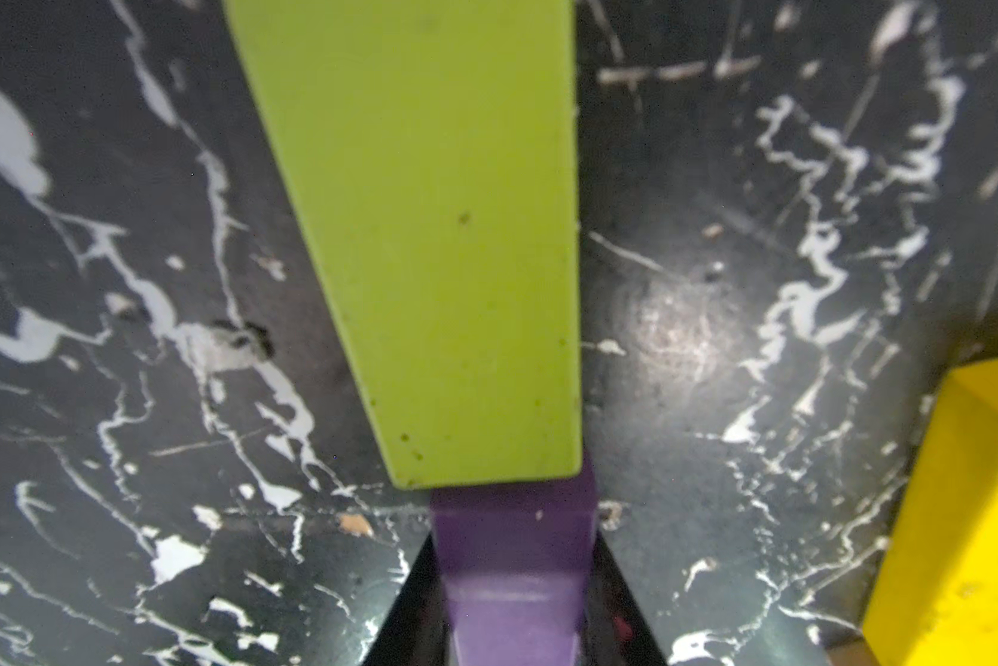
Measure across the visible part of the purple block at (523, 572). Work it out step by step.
Actual size ≈ 2.9 cm
Endpoints: (444, 585), (591, 562)
Size in pixels = √((591 − 444)² + (585 − 562)²) = 149 px
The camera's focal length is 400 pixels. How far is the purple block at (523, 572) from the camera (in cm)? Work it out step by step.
Depth = focal length × actual size / size in pixels = 400 × 2.9 / 149 = 7.8 cm
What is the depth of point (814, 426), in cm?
7.6
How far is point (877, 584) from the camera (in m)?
0.102
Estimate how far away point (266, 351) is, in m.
0.069
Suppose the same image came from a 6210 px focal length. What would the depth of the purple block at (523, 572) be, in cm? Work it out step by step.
Depth = focal length × actual size / size in pixels = 6210 × 2.9 / 149 = 120.9 cm
